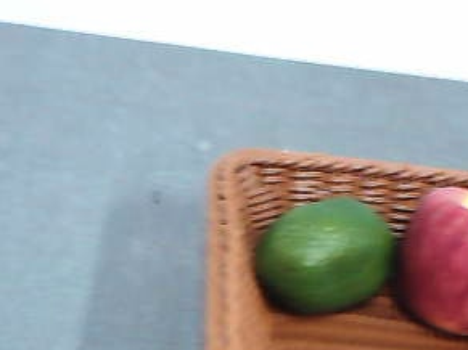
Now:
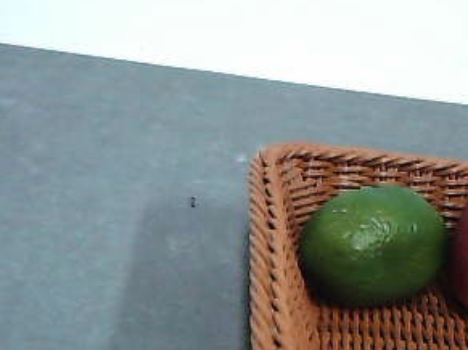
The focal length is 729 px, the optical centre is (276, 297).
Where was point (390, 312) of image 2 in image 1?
[341, 316]
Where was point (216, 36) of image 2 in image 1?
[180, 9]
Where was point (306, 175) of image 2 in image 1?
[264, 182]
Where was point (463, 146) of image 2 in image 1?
[425, 124]
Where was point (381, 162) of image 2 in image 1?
[335, 169]
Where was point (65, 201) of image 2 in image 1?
[30, 200]
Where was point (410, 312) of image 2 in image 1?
[361, 315]
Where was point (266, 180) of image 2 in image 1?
[221, 196]
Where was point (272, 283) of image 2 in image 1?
[223, 313]
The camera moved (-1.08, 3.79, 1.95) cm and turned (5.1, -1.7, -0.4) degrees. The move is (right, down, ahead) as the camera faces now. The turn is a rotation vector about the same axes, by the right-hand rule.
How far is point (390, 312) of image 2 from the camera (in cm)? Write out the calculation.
In image 1: (341, 316)
Lens distortion: small
Without the rotation = (341, 316) rotated by (-5.1, 1.7, 0.4) degrees = (363, 382)
Disparity in y = 382 − 312 = 70 px
Pixels from centre = 382 − 297 = 85 px
Depth = (focal length × move down − pixels from centre × move ahead) / disparity = (729 × 3.79 − 85 × 1.95) / 70 = (2762.91 − 165.75) / 70 = 2597.16 / 70 = 37.1 cm
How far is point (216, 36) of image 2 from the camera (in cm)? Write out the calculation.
In image 1: (180, 9)
Lens distortion: small
Without the rotation = (180, 9) rotated by (-5.1, 1.7, 0.4) degrees = (206, 82)
Disparity in y = 82 − 36 = 46 px
Pixels from centre = 82 − 297 = -215 px
Depth = (focal length × move down − pixels from centre × move ahead) / disparity = (729 × 3.79 − (-215) × 1.95) / 46 = (2762.91 − (-419.25)) / 46 = 3182.16 / 46 = 69.2 cm
